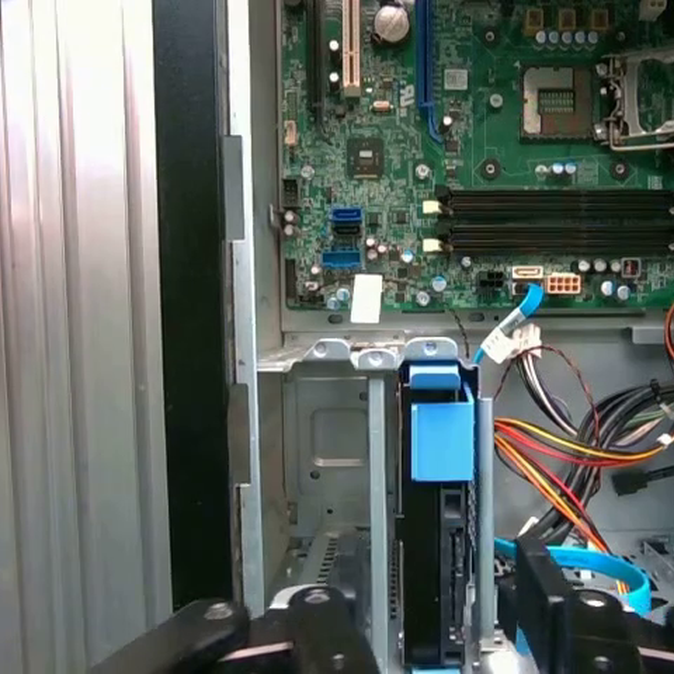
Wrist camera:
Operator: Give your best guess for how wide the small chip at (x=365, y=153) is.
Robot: ~2.1cm
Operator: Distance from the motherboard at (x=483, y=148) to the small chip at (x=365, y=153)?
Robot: ~6.8cm
